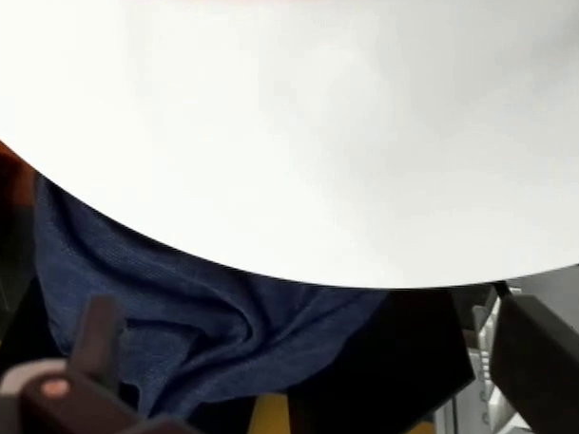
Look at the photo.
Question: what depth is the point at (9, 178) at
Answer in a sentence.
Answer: Its depth is about 148.5 centimetres.

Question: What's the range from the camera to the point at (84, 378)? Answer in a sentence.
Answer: The depth is 11.4 centimetres.

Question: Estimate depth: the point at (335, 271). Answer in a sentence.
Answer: It's roughly 53.2 centimetres from the lens.

